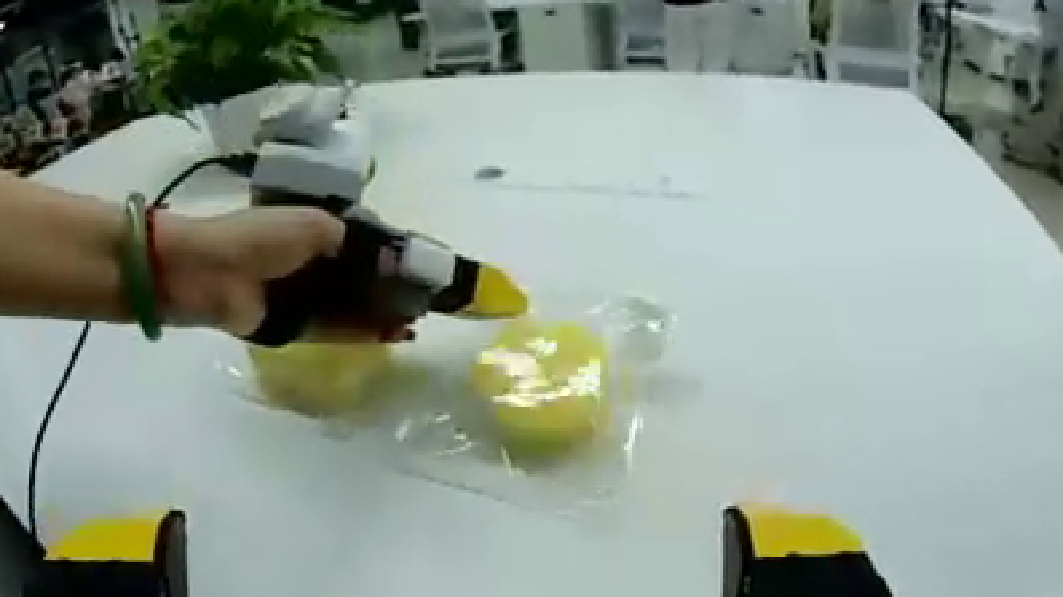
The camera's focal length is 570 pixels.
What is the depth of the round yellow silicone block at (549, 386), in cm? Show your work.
Physical size: about 7.7 cm
Endpoints: (475, 386), (609, 386)
Size in the image = 609 - 475 = 134 px
Depth = focal length * physical size / size in the image = 570 * 7.7 / 134 = 32.8 cm
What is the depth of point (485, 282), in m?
0.342
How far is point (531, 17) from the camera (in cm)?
301.7
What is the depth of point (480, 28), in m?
3.287
